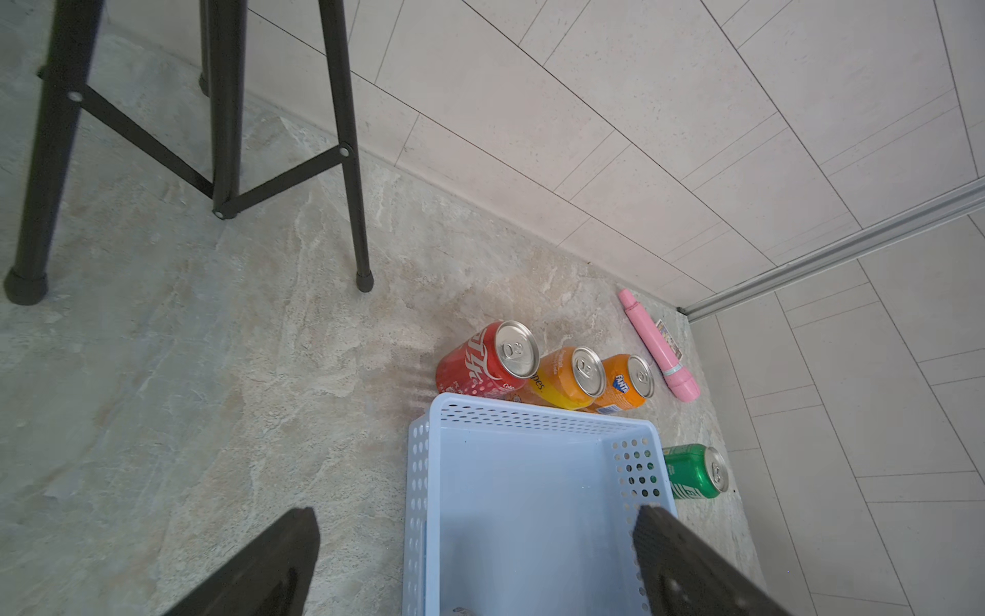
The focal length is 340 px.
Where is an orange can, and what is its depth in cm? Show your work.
Location: (566, 383)
Edges: (554, 406), (562, 348)
Size in the image = √((562 − 554)² + (406 − 348)²) = 59 px
Actual size ≈ 6.1 cm
Depth = focal length × actual size ÷ size in the image = 340 × 6.1 ÷ 59 = 35.2 cm
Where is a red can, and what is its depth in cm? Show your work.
Location: (490, 366)
Edges: (469, 339), (507, 393)
Size in the image = √((507 − 469)² + (393 − 339)²) = 66 px
Actual size ≈ 5.9 cm
Depth = focal length × actual size ÷ size in the image = 340 × 5.9 ÷ 66 = 30.4 cm
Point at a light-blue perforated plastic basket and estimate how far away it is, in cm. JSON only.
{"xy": [531, 484], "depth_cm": 40.8}
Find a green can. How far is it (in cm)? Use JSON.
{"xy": [695, 463], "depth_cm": 43.5}
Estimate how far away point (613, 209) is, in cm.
58.8
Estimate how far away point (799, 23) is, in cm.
36.8
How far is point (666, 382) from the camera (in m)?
0.670
